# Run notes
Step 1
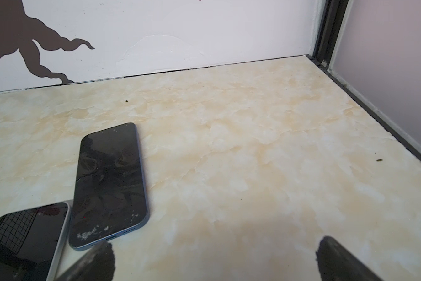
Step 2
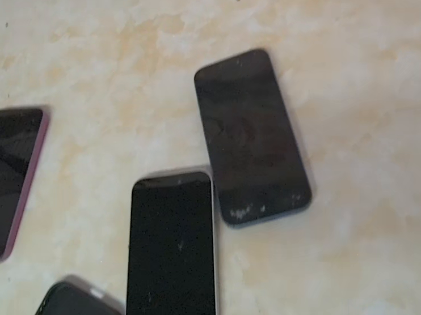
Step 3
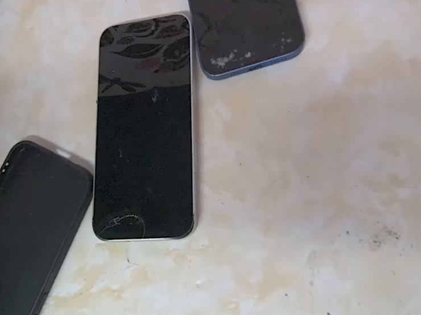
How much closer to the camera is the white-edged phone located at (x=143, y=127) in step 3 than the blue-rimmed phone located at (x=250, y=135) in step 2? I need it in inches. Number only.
2.1
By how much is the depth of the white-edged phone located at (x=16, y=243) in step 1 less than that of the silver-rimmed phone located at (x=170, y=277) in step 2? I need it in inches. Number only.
3.9
